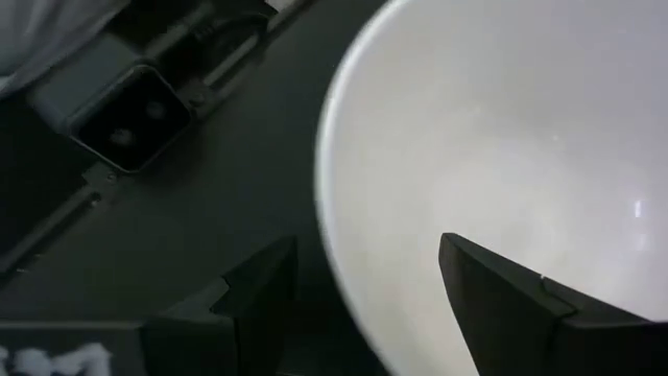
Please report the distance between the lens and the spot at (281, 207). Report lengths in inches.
6.6 inches
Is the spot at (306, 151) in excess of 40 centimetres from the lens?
no
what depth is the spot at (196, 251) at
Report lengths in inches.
6.4 inches
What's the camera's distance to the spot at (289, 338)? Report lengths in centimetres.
14.9 centimetres
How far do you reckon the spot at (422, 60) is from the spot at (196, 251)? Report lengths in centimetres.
13.0 centimetres
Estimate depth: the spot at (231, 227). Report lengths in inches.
6.5 inches
